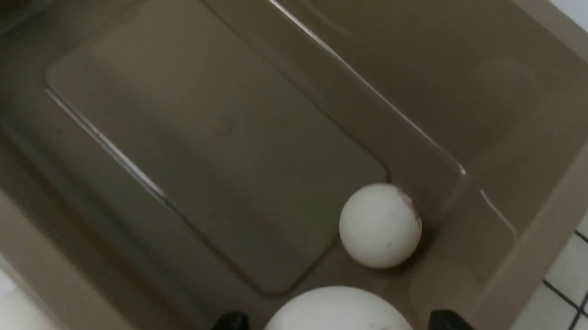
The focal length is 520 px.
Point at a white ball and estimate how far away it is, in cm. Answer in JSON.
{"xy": [379, 219], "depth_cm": 23.8}
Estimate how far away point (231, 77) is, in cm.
29.3
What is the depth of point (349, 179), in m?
0.281
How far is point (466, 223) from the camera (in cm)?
24.7
